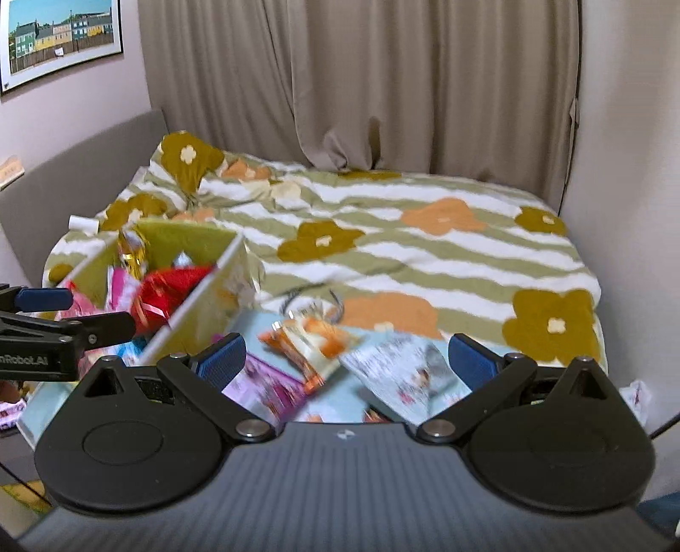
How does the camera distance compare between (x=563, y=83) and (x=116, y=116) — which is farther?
(x=116, y=116)

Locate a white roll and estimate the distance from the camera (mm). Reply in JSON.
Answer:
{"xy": [82, 224], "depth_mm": 888}

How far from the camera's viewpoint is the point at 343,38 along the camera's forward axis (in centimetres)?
108.6

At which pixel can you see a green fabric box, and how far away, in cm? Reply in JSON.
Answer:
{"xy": [186, 238], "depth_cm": 48.6}

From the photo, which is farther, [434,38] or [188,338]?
[434,38]

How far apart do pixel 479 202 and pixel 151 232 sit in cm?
103.2

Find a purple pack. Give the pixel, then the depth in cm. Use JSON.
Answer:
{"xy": [263, 381], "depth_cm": 31.4}

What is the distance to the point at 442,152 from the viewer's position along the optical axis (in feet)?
4.50

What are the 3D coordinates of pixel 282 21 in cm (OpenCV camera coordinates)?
(-27.6, -106.4, 108.0)

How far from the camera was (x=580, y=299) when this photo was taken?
643 millimetres

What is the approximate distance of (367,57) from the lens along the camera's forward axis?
1109mm

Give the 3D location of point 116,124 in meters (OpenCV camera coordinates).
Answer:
(-1.147, -0.694, 1.170)

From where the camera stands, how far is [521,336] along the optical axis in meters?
0.63

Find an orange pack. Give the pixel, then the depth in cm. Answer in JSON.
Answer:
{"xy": [315, 339], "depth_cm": 37.3}

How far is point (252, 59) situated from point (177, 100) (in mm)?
533

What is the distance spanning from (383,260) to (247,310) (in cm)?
45.6

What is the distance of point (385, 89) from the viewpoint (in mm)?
1166

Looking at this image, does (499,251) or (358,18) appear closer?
(499,251)

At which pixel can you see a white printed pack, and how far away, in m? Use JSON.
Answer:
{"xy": [404, 373], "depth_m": 0.318}

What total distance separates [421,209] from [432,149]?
0.49m

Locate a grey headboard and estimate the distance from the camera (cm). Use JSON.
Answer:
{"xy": [85, 170], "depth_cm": 102.1}

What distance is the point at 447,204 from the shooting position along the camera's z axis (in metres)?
1.06

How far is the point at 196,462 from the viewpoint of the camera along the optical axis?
0.04 meters
